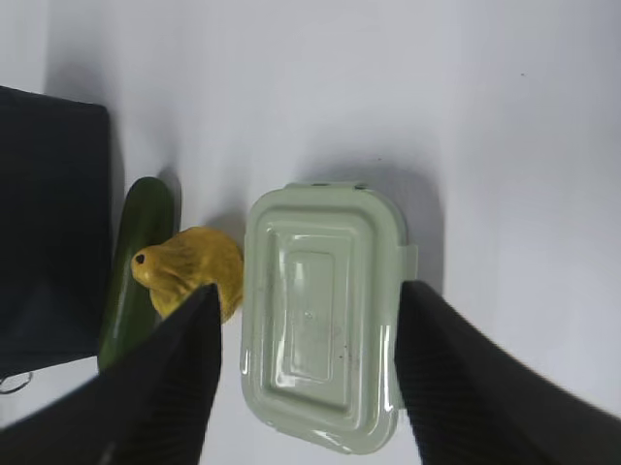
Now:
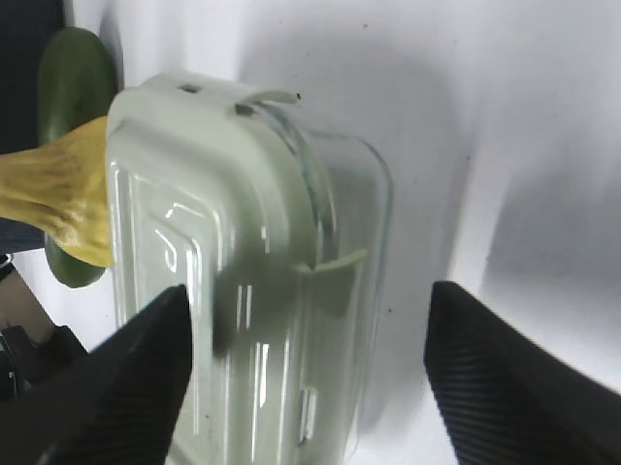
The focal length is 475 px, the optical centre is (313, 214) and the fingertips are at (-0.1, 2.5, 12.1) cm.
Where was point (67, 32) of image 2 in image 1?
[147, 180]
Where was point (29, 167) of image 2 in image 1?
[170, 252]
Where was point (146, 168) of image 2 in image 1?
[299, 222]
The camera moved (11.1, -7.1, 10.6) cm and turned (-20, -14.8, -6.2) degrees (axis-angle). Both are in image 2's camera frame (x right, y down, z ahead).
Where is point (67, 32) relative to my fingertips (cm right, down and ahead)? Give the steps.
Same point in image 1: (147, 180)
Lens distortion: small
Without the rotation = (147, 180) rotated by (20, 14.8, 6.2) degrees = (282, -4)
Shift in x = 282 - 67 = 215 px
Pixels from centre = 282 - 313 = -31 px
Depth = (focal length · move right - pixels from centre · move ahead) / shift = (475 · 11.1 - (-31) · 10.6) / 215 = (5272.5 - (-328.6)) / 215 = 5601.1 / 215 = 26.1 cm
Right of the camera ≈ -13.4 cm
Down from the camera ≈ -9.9 cm
From the fingertips = (right, down, depth) - fingertips = (-13.4, -9.9, 26.1) - (-0.1, 2.5, 12.1) = (-13.3, -12.4, 14.0) cm
Between the fingers? no
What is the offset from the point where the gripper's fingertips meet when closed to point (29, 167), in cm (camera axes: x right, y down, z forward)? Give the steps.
Same point in image 1: (170, 252)
Lens distortion: small
Without the rotation = (170, 252) rotated by (20, 14.8, 6.2) degrees = (301, 75)
Shift in x = 301 - 29 = 272 px
Pixels from centre = 301 - 313 = -12 px
Depth = (focal length · move right - pixels from centre · move ahead) / shift = (475 · 11.1 - (-12) · 10.6) / 272 = (5272.5 - (-127.2)) / 272 = 5399.7 / 272 = 19.9 cm
Right of the camera ≈ -11.7 cm
Down from the camera ≈ -2.0 cm
From the fingertips = (right, down, depth) - fingertips = (-11.7, -2.0, 19.9) - (-0.1, 2.5, 12.1) = (-11.6, -4.5, 7.8) cm
Between the fingers? no
